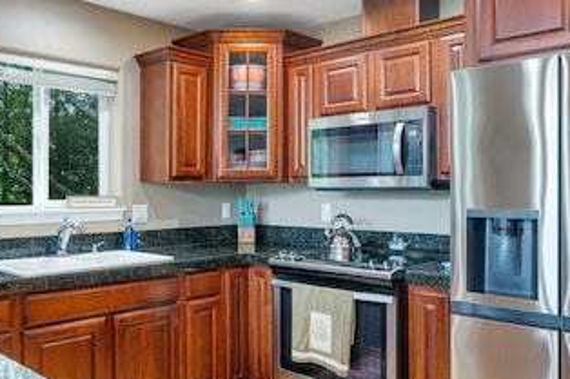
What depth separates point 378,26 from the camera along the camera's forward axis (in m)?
3.36

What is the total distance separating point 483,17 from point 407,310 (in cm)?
134

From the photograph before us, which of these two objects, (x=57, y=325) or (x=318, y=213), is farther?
(x=318, y=213)

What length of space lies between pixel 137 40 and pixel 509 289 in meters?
2.64

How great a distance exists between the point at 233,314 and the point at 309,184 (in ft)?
2.96

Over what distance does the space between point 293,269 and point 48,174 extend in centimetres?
153

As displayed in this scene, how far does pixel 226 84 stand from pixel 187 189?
2.53 ft

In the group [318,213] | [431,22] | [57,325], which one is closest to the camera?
[57,325]

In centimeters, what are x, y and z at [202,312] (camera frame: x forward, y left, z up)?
(323, 47, -70)

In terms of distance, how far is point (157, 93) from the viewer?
3552 mm

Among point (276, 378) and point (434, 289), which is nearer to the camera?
point (434, 289)

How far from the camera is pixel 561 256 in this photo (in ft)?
6.82

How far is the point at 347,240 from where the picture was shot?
11.1ft

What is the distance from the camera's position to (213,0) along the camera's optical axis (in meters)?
3.41

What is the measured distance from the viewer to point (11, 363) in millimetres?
1196

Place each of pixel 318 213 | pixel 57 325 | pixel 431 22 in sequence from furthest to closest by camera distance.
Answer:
pixel 318 213
pixel 431 22
pixel 57 325

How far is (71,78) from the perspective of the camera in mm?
3363

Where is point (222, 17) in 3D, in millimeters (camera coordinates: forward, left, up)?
(3755, 421, 1136)

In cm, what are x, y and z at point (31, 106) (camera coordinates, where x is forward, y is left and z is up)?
(323, 148, 49)

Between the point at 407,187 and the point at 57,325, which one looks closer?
the point at 57,325

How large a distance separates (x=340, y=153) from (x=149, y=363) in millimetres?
1564

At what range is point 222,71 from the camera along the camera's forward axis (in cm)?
366

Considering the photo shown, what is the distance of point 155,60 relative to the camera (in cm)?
354
